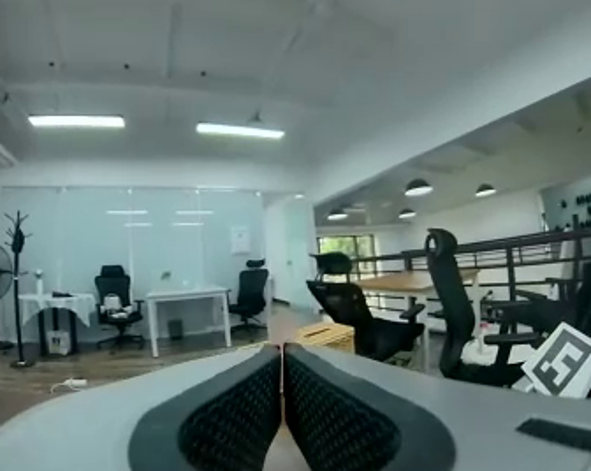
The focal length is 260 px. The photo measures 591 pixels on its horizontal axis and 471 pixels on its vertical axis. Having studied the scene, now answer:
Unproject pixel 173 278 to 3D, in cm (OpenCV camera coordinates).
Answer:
(-180.6, 66.6, 370.9)

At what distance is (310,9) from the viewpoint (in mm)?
2263

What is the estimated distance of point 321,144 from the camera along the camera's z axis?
466.6 centimetres

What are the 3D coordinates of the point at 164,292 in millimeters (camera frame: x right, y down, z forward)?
(-1716, 781, 3253)

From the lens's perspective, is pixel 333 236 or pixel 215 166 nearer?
pixel 215 166

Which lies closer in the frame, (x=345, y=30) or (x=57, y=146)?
(x=345, y=30)

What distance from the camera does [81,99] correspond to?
9.407ft

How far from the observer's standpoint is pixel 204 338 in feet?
11.514

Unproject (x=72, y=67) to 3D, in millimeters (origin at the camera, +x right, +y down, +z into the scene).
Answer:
(-2880, -2164, 2386)

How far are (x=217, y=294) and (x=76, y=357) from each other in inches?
73.89

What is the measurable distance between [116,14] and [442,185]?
6.746 metres

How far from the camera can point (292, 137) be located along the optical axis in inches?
199.88

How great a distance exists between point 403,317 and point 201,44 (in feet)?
11.617

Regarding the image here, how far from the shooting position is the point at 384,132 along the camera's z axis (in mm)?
3332

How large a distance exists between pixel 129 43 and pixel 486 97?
3.959 metres

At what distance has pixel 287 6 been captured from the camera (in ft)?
7.329

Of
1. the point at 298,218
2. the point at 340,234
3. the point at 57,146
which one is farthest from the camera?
the point at 340,234

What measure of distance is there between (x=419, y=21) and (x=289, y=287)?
15.572 feet

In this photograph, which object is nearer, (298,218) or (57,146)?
(57,146)

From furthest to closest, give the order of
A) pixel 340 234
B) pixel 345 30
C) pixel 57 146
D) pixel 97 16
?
pixel 340 234 → pixel 57 146 → pixel 345 30 → pixel 97 16

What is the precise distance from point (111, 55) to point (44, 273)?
3.106 meters

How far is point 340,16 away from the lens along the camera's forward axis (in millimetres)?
2472

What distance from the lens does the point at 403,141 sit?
3.083m
